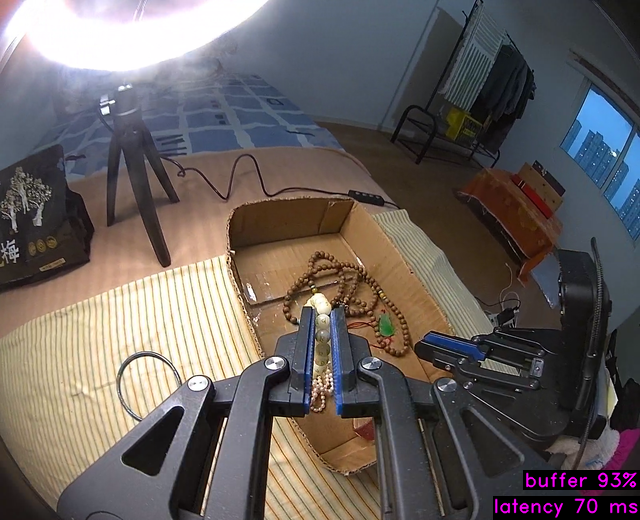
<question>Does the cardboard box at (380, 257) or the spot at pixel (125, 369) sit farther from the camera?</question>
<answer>cardboard box at (380, 257)</answer>
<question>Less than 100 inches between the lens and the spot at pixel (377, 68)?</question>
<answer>Yes</answer>
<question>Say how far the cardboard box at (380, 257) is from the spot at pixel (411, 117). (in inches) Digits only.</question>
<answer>76.6</answer>
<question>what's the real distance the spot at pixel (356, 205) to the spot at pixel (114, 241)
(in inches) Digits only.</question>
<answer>12.7</answer>
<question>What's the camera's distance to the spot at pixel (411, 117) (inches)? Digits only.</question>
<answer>67.8</answer>
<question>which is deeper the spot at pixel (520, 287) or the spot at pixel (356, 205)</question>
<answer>spot at pixel (520, 287)</answer>
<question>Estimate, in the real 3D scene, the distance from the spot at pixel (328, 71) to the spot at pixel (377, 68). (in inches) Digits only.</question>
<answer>15.9</answer>
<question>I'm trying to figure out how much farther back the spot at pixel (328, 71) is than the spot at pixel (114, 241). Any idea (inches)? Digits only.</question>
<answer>42.8</answer>
